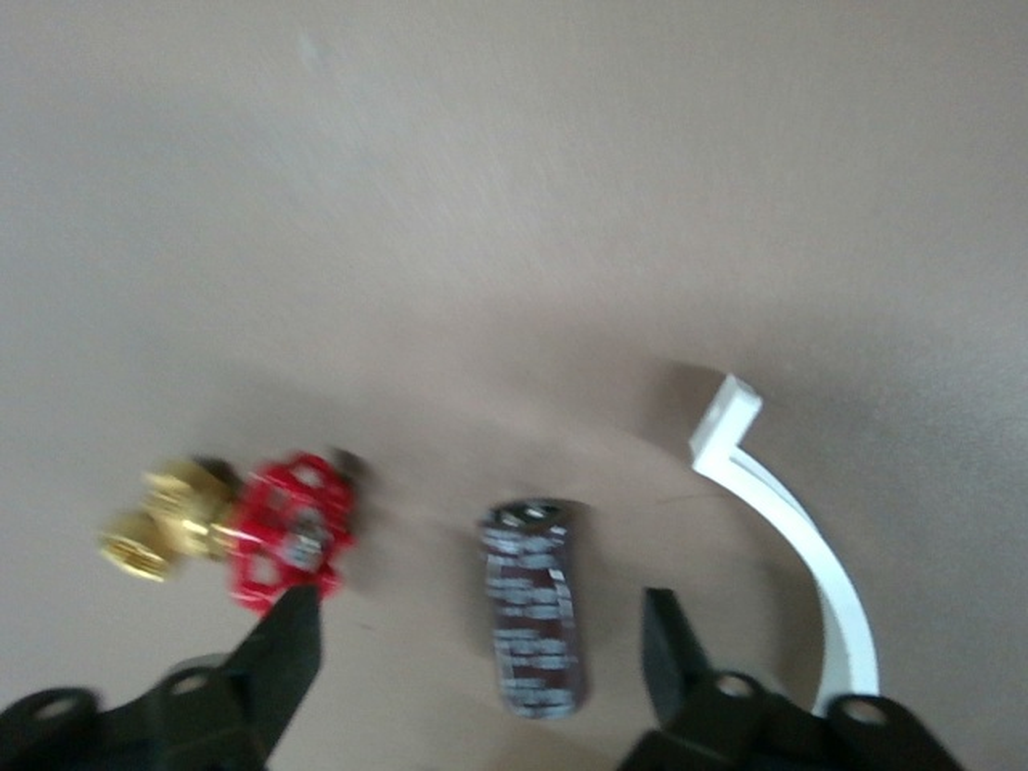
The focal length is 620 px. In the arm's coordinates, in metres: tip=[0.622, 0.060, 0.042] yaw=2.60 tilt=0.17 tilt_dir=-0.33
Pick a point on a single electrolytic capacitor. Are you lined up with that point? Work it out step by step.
Single electrolytic capacitor: at (532, 606)
Spot straight below the gripper: (494, 597)
Gap right in the picture ~ 0.011 m
Gap up in the picture ~ -0.001 m
Picture right, in the arm's axes = (cos(yaw), sin(yaw)) = (cos(2.60), sin(2.60)) = (-0.857, 0.516)
Picture up, in the arm's axes = (-sin(yaw), cos(yaw)) = (-0.516, -0.857)
Move = gap right * picture right + gap up * picture up = 0.011 * (-0.857, 0.516) + (-0.001) * (-0.516, -0.857) = (-0.009, 0.007) m
Target = tip + move = (0.622, 0.060) + (-0.009, 0.007) = (0.613, 0.067) m
Length of the move = sqrt((-0.009)**2 + 0.007**2) = 0.011 m
Lined up (within 0.02 m)? 0.011 < 0.02, so yes
